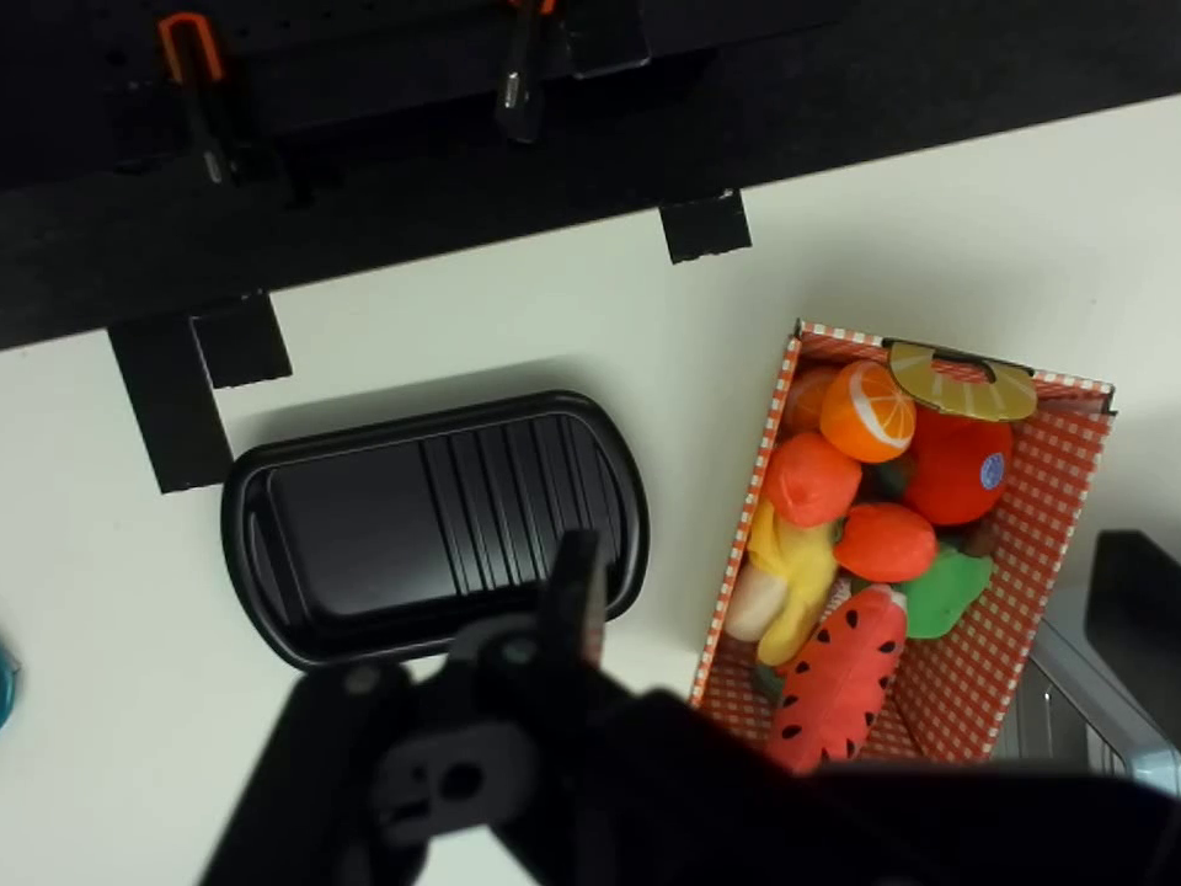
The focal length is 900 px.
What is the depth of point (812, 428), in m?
0.510
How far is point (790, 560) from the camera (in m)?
0.531
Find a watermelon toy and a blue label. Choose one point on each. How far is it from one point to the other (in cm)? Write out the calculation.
Watermelon toy: at (842, 672), depth ≈ 51.1 cm
Blue label: at (994, 459), depth ≈ 48.9 cm
Offset in the image plane ≈ 14.4 cm
Depth offset = 51.1 - 48.9 = 2.2 cm
Straight-line distance = sqrt(offset in the image plane^2 + depth offset^2) = sqrt(14.4^2 + 2.2^2) = 14.6 cm
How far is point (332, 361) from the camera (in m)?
0.554
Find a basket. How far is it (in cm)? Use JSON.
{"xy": [956, 678], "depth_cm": 55.5}
